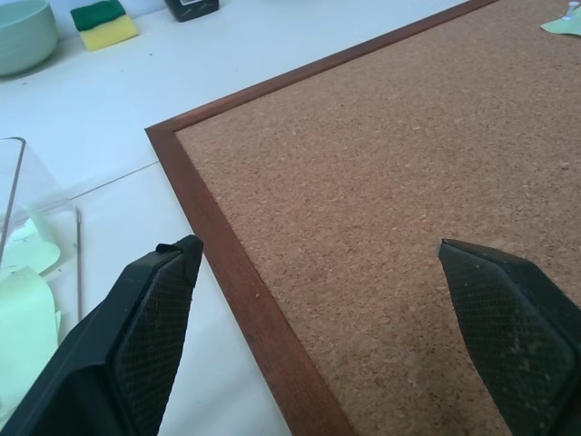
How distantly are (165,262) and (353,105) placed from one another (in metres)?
0.200

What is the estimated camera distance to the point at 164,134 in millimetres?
263

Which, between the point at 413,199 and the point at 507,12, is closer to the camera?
the point at 413,199

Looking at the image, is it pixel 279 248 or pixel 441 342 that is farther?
pixel 279 248

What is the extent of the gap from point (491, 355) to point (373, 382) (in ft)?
0.182

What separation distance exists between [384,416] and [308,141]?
0.161 metres

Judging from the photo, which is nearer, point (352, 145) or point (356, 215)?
point (356, 215)

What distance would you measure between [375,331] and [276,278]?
0.048m

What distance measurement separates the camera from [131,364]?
0.201ft

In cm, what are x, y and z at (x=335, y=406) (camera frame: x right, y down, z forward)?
(1.5, 6.2, 11.9)

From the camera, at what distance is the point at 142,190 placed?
0.226 m

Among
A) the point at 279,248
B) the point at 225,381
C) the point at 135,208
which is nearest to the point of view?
the point at 225,381

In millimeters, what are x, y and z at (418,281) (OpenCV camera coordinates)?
(52, 24, 145)

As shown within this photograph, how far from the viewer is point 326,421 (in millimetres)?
116

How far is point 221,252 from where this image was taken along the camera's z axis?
0.174 m

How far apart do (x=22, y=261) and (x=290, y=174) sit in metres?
0.155

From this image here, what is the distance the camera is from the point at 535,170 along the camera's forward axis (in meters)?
0.176

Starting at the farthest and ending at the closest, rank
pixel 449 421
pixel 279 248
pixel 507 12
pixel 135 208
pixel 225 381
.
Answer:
pixel 507 12 → pixel 135 208 → pixel 279 248 → pixel 225 381 → pixel 449 421

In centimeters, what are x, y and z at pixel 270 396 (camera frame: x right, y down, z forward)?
(-0.7, 6.3, 12.8)

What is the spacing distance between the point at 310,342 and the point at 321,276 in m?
0.030

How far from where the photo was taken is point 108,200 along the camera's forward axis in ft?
0.734

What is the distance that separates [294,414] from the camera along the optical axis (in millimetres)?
119

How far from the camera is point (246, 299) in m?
0.154
